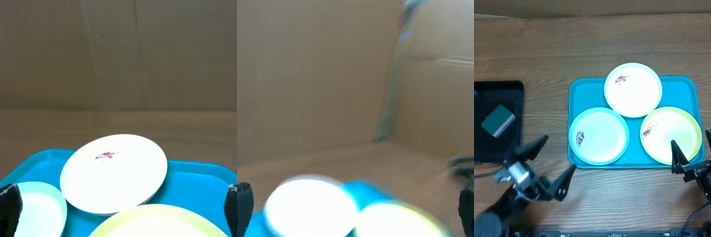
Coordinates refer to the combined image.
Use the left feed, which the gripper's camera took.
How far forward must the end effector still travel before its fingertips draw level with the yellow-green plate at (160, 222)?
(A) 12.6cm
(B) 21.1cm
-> A
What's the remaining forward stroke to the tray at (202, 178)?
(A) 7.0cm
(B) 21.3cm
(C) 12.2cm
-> B
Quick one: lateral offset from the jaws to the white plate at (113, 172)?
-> left 1.7cm
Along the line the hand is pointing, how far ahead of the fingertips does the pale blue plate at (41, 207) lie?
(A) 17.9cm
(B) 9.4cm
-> A
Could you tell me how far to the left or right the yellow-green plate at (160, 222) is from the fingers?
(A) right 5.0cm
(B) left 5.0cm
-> A
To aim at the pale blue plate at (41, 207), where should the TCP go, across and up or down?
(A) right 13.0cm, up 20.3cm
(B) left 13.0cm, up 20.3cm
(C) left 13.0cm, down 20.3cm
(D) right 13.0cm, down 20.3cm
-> C
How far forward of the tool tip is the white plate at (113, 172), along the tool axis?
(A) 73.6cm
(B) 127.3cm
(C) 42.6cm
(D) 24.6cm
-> D
